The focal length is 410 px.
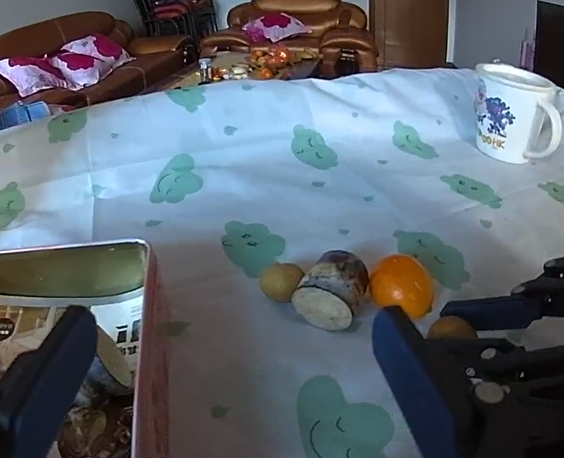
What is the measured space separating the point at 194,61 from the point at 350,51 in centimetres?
139.8

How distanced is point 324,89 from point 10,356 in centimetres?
41.4

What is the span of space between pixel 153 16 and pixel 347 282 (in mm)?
4187

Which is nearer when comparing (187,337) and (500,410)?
(500,410)

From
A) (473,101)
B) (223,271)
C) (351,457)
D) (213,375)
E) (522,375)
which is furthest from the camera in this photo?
(473,101)

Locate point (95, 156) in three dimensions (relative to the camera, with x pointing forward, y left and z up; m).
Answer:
(0.360, 0.182, 0.070)

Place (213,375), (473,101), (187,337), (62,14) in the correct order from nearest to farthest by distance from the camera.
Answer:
(213,375), (187,337), (473,101), (62,14)

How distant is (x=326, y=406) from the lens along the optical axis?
18.4 centimetres

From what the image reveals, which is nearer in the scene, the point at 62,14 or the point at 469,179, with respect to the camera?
the point at 469,179

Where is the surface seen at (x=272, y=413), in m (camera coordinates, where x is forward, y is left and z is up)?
(0.181, 0.003, -0.089)

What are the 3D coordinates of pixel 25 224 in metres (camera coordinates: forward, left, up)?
(0.301, 0.222, 0.001)

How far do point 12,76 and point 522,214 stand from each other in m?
2.53

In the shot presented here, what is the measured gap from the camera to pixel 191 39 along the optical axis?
11.093 feet

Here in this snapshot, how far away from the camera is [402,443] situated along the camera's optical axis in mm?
165

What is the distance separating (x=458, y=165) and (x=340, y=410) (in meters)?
0.31

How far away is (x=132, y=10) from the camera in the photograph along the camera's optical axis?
3771 mm

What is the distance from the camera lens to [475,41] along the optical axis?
10.597 ft

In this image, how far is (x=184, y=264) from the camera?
0.27m

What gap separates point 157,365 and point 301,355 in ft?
0.26

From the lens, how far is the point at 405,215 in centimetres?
32.2

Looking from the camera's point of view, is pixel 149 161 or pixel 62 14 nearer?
pixel 149 161

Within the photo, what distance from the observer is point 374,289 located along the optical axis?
0.741 ft

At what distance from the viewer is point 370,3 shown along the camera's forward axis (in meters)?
3.73
